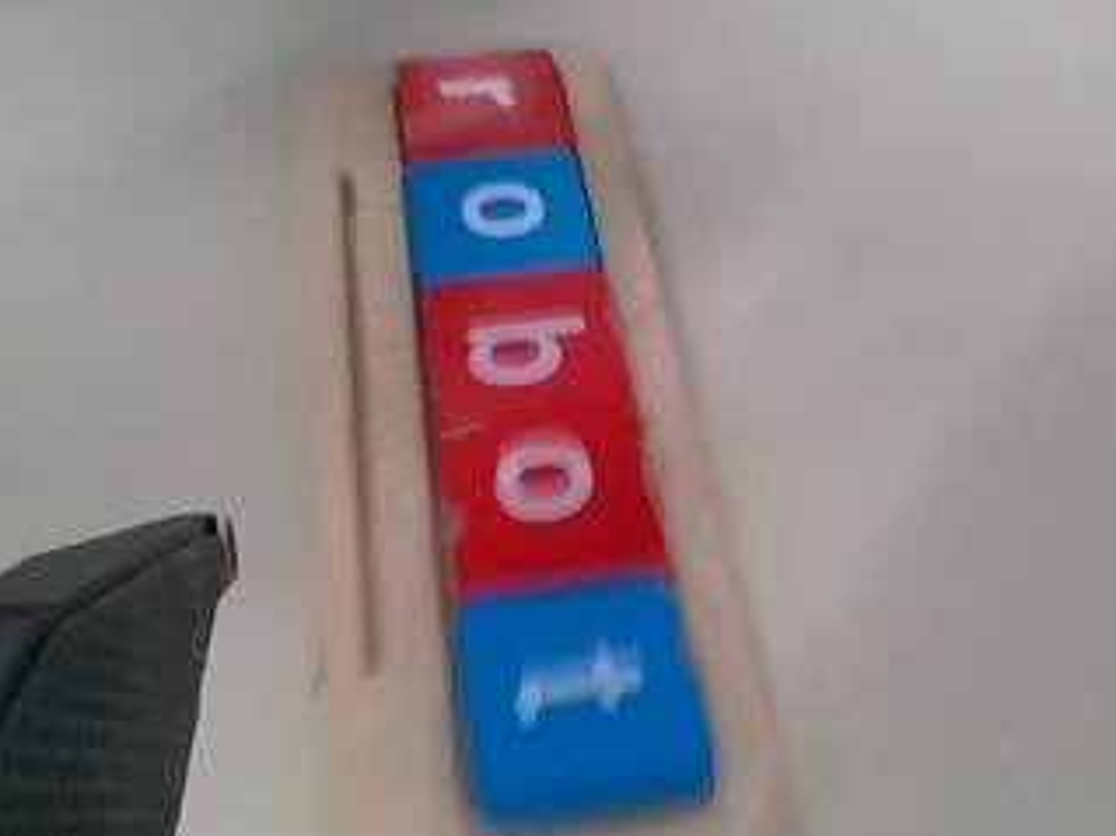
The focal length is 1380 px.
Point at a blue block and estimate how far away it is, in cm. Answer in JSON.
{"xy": [575, 683], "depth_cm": 19.3}
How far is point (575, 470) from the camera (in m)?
0.215
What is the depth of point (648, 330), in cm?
23.5
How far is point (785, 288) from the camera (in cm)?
24.3
